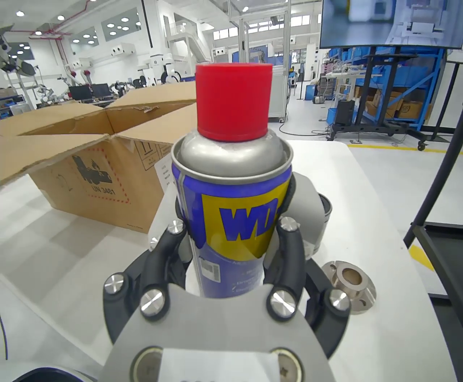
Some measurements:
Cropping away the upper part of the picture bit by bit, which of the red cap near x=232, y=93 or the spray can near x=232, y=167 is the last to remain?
the spray can
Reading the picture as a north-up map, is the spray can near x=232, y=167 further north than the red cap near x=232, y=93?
no
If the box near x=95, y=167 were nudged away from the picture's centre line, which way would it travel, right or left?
left
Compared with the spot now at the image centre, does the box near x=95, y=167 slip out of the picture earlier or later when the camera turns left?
later
